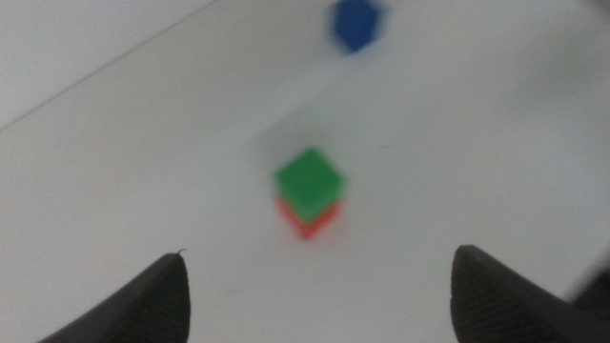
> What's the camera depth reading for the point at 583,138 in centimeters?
That's 54.7 cm.
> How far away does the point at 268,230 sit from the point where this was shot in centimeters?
Estimated at 50.2 cm.
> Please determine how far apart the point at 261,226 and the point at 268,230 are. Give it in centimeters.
Best guess: 0.9 cm.
